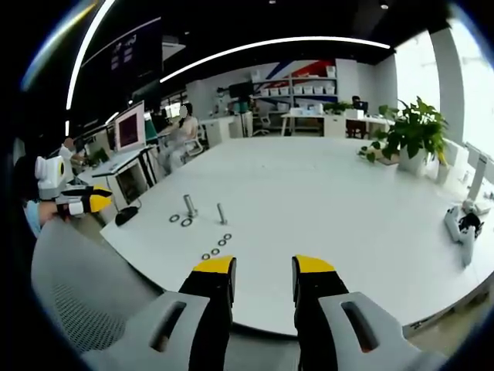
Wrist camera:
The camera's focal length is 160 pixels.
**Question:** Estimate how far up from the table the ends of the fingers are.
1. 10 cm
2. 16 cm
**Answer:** 2.

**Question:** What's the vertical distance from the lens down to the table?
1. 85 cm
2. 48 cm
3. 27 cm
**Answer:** 3.

